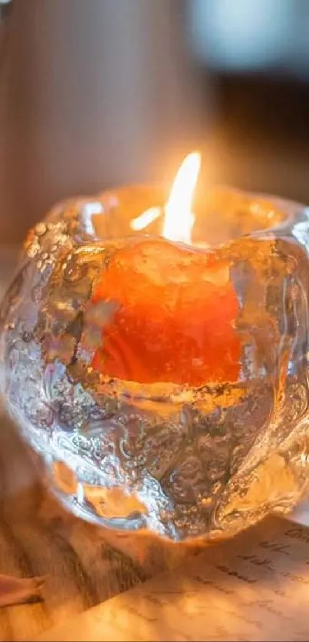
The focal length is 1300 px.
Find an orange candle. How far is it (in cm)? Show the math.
Pixel: (168, 306)
Endpoints: (170, 382), (189, 157)
Apparent size = √((189 − 170)² + (382 − 157)²) = 226 px
Real size ≈ 5.5 cm
Distance from the camera = focal length × real size / apparent size = 1300 × 5.5 / 226 = 31.6 cm
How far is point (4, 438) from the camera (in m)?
0.39
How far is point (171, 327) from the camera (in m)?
0.32
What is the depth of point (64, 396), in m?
0.32
